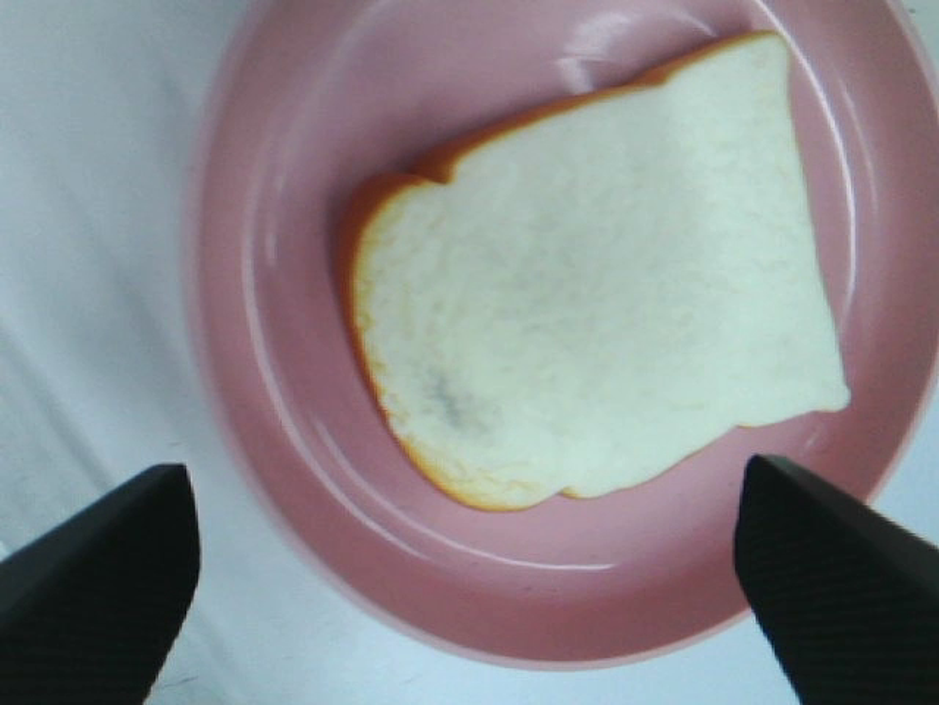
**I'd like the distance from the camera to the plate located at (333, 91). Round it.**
18 cm

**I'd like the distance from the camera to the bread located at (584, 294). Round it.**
18 cm

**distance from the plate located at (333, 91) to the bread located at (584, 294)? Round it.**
8 cm

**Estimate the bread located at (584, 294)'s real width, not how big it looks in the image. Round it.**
13 cm

